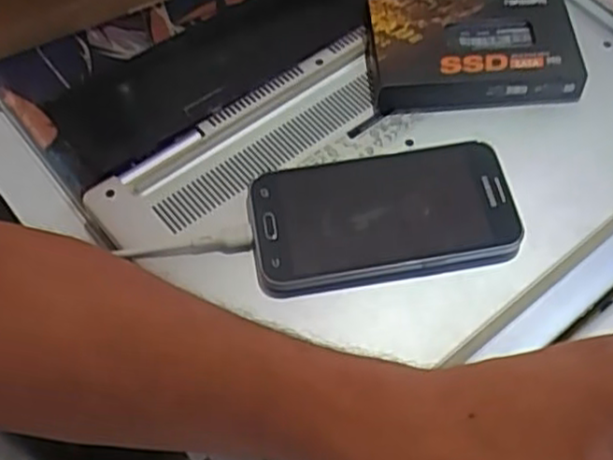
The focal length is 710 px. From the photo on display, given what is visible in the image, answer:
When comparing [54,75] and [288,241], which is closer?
[288,241]

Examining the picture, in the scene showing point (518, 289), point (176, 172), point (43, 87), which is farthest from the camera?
point (43, 87)

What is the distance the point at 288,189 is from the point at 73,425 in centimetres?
14.9

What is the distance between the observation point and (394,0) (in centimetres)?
39.7

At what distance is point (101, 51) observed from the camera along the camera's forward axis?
438 millimetres

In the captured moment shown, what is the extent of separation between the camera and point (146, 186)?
367mm

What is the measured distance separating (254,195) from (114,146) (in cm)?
9.3

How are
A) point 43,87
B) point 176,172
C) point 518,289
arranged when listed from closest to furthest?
point 518,289 → point 176,172 → point 43,87

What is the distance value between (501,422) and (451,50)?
250mm

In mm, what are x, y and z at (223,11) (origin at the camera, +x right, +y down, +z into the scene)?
(-51, -135, 454)

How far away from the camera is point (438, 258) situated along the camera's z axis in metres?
0.332

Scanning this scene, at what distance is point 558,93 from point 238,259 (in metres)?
0.199

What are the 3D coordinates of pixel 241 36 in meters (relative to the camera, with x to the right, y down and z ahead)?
(-0.041, -0.124, 0.468)

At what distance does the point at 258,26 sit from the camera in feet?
1.561

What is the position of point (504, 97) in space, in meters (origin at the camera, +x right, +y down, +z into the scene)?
(0.109, -0.073, 0.387)

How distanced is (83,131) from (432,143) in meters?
0.192

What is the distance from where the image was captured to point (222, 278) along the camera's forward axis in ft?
1.165

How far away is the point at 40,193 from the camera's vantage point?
39.2 centimetres

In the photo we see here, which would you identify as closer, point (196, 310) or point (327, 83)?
point (196, 310)

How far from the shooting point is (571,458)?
174mm

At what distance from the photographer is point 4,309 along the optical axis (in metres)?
0.278

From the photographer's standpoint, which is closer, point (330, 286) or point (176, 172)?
point (330, 286)

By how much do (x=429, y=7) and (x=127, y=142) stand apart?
184 millimetres
